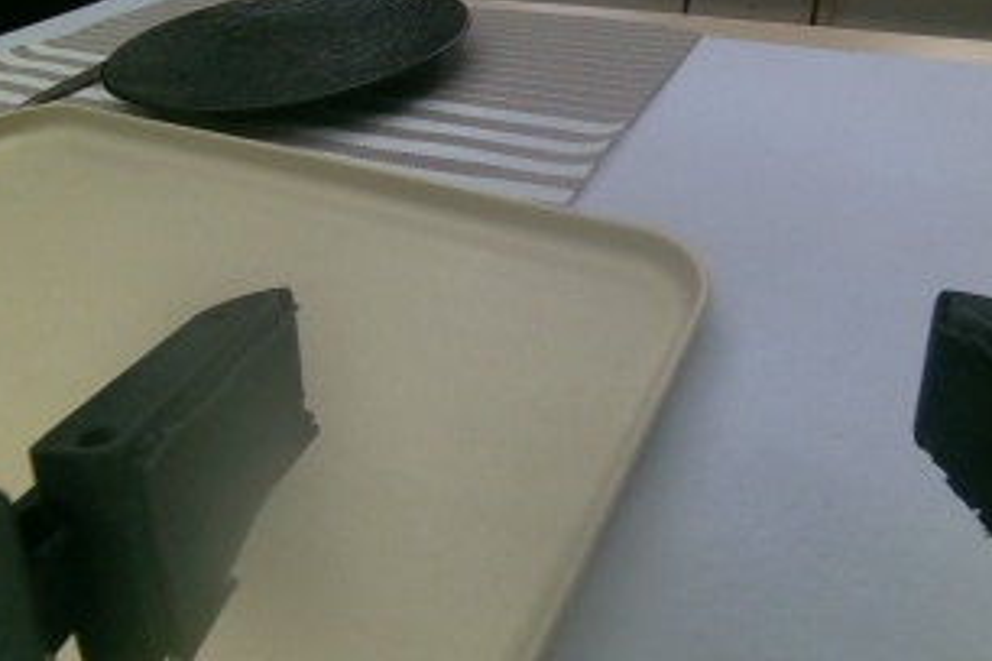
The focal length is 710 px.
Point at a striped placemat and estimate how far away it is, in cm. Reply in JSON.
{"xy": [504, 121], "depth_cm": 34.0}
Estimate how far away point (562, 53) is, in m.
0.406
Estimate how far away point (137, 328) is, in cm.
23.3
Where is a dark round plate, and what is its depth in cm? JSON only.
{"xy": [280, 50], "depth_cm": 43.0}
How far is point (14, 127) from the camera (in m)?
0.362
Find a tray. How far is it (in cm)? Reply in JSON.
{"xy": [72, 221], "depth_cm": 29.1}
